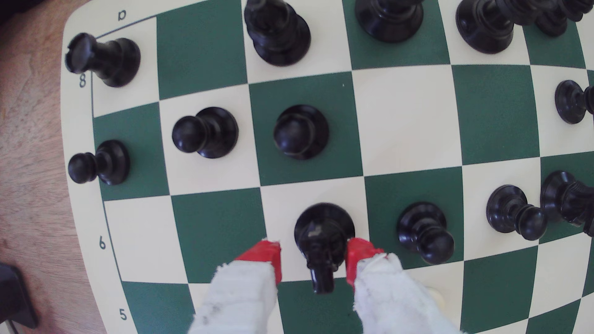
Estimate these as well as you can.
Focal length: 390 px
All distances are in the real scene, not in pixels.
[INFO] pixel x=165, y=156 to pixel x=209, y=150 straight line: 23 millimetres
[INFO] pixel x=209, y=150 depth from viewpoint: 131 millimetres
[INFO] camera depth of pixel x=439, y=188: 133 millimetres
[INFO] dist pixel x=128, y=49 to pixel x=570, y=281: 221 millimetres
